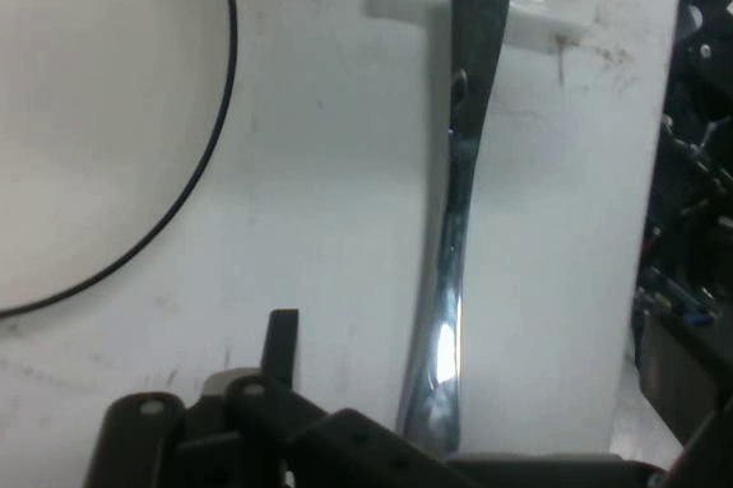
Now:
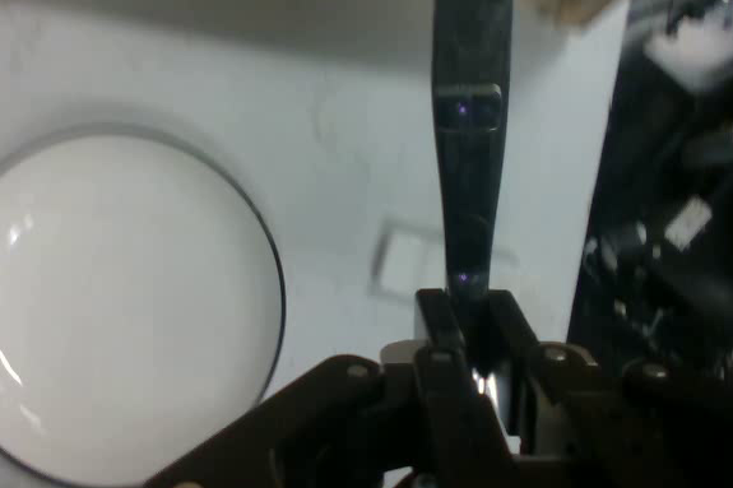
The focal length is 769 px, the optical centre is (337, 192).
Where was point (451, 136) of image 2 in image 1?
moved
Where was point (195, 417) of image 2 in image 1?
[110, 215]
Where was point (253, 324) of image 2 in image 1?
[188, 69]
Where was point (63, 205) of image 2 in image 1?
out of view
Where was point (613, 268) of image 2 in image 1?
hidden
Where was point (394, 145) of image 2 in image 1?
out of view
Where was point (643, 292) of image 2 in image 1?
[690, 105]
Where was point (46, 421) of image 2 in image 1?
out of view
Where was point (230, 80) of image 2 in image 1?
out of view
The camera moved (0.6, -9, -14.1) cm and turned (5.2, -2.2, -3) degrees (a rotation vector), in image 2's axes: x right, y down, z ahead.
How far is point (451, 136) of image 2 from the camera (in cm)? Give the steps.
In image 1: it moved, so can't triangulate
Depth ≈ 16.8 cm
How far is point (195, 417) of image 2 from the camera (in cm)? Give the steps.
In image 1: (110, 215)
Lens distortion: small
Corrected for the turn = (110, 215) rotated by (-5.2, 2.2, 3) degrees = (138, 273)
Disparity in y = 273 - 417 = -144 px
Pixels from centre = 273 - 192 = 81 px
Depth = (focal length · move down - pixels from centre · move ahead) / disparity = (769 · (-9) - 81 · (-14.1)) / (-144) = (-6921 - (-1142.1)) / (-144) = -5778.9 / (-144) = 40.1 cm
